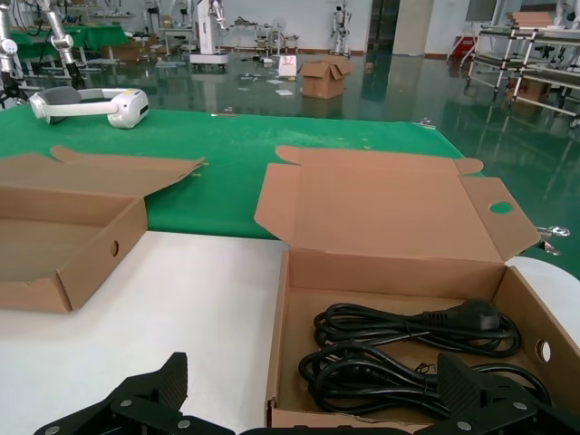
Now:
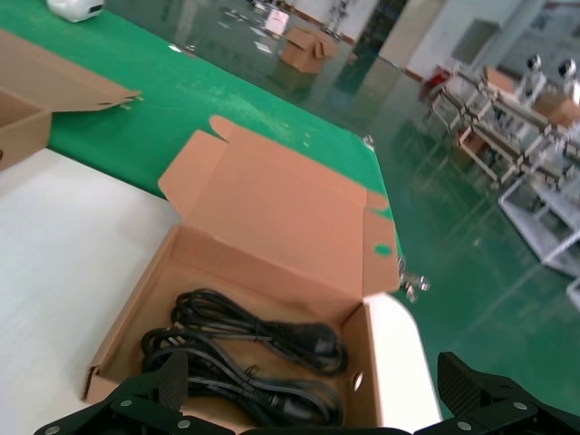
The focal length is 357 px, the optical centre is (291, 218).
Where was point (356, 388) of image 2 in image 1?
[547, 359]
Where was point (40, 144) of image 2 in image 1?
[142, 228]
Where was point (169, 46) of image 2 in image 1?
[211, 115]
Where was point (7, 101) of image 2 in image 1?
[107, 202]
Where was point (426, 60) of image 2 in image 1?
[442, 36]
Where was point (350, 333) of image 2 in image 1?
[505, 303]
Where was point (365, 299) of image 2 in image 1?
[508, 263]
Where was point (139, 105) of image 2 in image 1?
[207, 169]
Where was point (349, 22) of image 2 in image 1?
[352, 37]
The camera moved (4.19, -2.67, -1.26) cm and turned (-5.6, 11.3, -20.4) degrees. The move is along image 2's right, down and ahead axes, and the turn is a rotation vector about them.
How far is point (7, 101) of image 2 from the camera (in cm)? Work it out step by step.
Match in image 1: (107, 202)
Lens distortion: small
Without the rotation = (107, 202) rotated by (5.6, -11.3, 20.4) degrees = (31, 76)
Disparity in y = 76 - 101 = -25 px
Pixels from centre = 76 - 218 = -142 px
Depth = (focal length * move down - pixels from centre * move ahead) / disparity = (357 * (-2.67) - (-142) * (-1.26)) / (-25) = (-953.19 - 178.92) / (-25) = -1132.11 / (-25) = 45.3 cm
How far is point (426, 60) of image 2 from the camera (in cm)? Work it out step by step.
Match in image 1: (442, 36)
Lens distortion: small
Without the rotation = (442, 36) rotated by (5.6, -11.3, 20.4) degrees = (427, 58)
Disparity in y = 58 - 60 = -2 px, too small to triangulate
Depth ~ 624.1 cm
